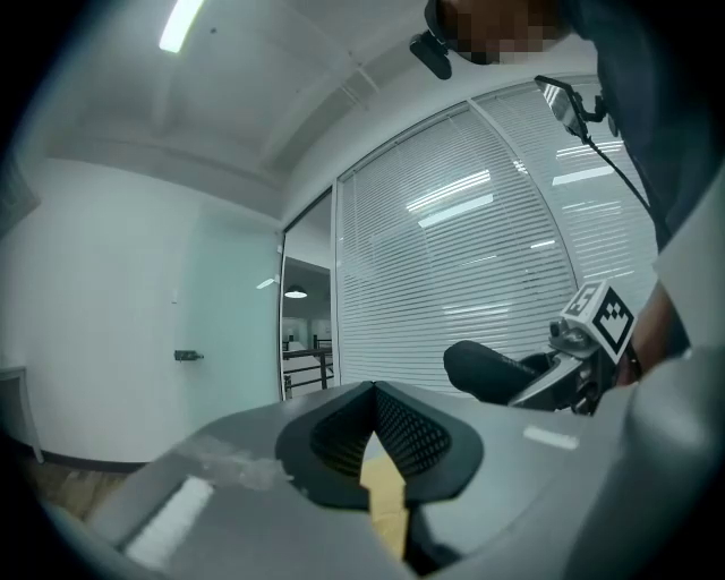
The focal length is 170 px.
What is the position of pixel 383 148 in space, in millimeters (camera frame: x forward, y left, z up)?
(975, -132, 976)

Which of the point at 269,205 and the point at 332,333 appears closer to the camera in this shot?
the point at 332,333

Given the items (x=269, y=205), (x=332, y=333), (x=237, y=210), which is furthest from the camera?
(x=269, y=205)

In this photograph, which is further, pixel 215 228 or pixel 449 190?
pixel 215 228

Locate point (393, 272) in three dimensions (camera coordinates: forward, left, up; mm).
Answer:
(835, -146, 90)

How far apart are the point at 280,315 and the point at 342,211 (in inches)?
45.84

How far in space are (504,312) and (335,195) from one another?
1290mm

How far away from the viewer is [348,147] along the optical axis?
47.69 inches

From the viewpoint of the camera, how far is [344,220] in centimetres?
112.0

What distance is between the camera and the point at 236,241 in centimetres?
138.5

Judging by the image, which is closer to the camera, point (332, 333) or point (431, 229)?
point (431, 229)

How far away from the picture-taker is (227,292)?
1.264 meters

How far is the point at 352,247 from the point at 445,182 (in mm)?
624

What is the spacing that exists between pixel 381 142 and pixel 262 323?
70.39 inches

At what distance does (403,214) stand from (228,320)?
5.154 feet

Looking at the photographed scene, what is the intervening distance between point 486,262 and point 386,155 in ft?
3.126

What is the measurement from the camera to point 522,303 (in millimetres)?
471

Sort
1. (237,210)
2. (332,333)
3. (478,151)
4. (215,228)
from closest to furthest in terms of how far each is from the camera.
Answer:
1. (478,151)
2. (332,333)
3. (215,228)
4. (237,210)

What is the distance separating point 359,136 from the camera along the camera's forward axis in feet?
3.737

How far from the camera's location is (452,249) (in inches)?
26.16

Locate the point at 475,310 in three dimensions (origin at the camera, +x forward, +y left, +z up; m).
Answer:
(0.579, -0.420, -0.077)

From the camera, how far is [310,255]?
2223 mm

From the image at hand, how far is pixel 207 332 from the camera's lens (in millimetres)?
1084
